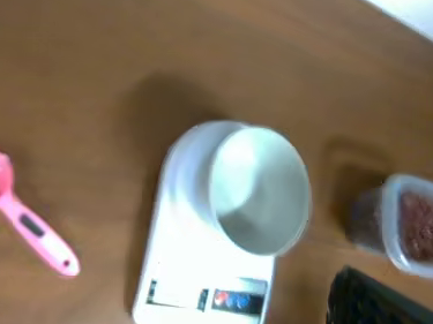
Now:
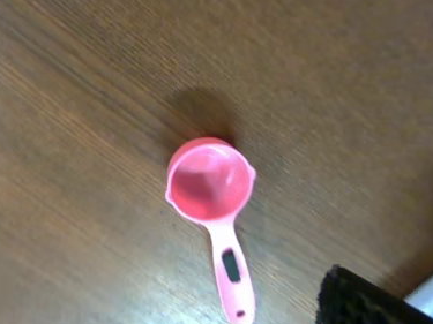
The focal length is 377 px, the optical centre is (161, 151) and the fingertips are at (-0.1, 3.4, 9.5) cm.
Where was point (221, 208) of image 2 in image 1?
out of view
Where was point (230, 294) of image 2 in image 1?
[43, 248]
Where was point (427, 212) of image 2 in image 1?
[133, 140]
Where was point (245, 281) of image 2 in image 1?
[50, 234]
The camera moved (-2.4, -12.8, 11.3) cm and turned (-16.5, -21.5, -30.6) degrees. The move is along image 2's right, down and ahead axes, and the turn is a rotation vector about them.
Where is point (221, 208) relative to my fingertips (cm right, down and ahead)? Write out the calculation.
In image 1: out of view, so can't triangulate
Depth ≈ 21.0 cm
Right of the camera = (x - centre x) · depth / focal length = (221 - 161) · 21.0 / 377 = 3.3 cm
Down from the camera = (y - centre y) · depth / focal length = (208 - 151) · 21.0 / 377 = 3.2 cm
Offset = (right, down, depth) - fingertips = (3.3, 3.2, 21.0) - (-0.1, 3.4, 9.5) = (3.4, -0.2, 11.5) cm
If I closed now, would that point be between the fingertips? no
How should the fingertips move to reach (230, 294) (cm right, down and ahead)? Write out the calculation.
In image 1: (43, 248)
Lens distortion: small
Without the rotation = (43, 248) rotated by (16.5, 21.5, 30.6) degrees = (181, 107)
Disparity in y = 107 - 294 = -187 px
Pixels from centre = 107 - 151 = -44 px
Depth = (focal length · move down - pixels from centre · move ahead) / disparity = (377 · (-12.8) - (-44) · 11.3) / (-187) = (-4825.6 - (-497.2)) / (-187) = -4328.4 / (-187) = 23.1 cm
Right of the camera = (x - centre x) · depth / focal length = (230 - 161) · 23.1 / 377 = 4.2 cm
Down from the camera = (y - centre y) · depth / focal length = (294 - 151) · 23.1 / 377 = 8.8 cm
Offset = (right, down, depth) - fingertips = (4.2, 8.8, 23.1) - (-0.1, 3.4, 9.5) = (4.3, 5.4, 13.6) cm
If I closed now, would that point be between the fingertips? no
